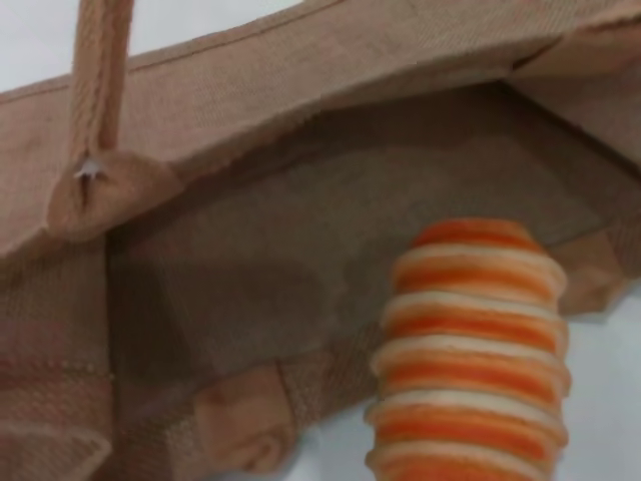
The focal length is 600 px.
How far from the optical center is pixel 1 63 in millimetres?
285

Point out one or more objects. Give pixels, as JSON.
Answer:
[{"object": "bread", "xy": [471, 351]}]
